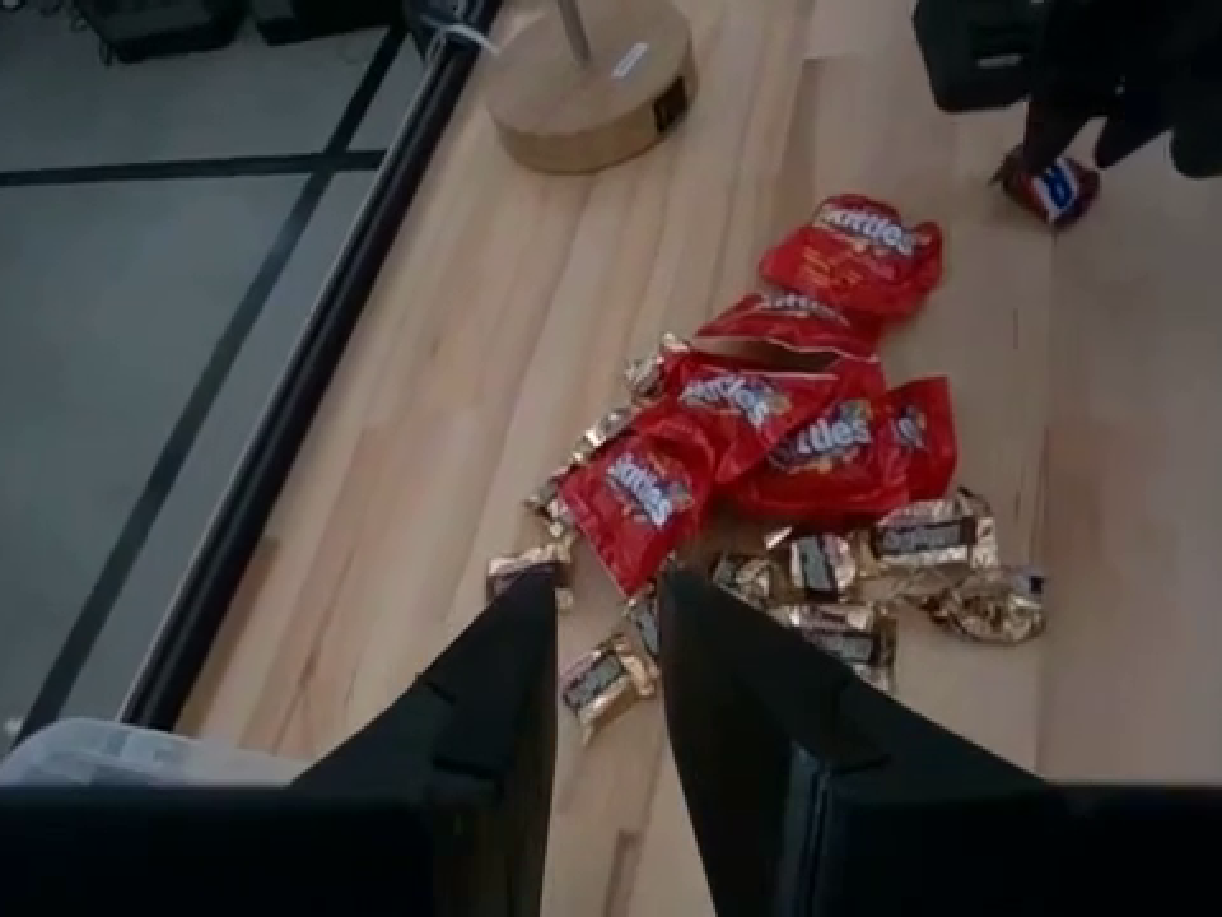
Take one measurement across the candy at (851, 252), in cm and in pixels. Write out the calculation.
True size ~ 7.3 cm
Edges: (796, 232), (935, 283)
Size in the image = sqrt((935 - 796)**2 + (283 - 232)**2) = 148 px
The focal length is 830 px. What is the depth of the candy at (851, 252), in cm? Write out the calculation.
Depth = focal length * true size / size in the image = 830 * 7.3 / 148 = 40.9 cm
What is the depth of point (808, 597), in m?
0.35
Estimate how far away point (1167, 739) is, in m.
0.29
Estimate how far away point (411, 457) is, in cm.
46.6
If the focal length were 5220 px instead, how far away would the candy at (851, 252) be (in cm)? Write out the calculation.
Depth = focal length * true size / size in the image = 5220 * 7.3 / 148 = 257.5 cm
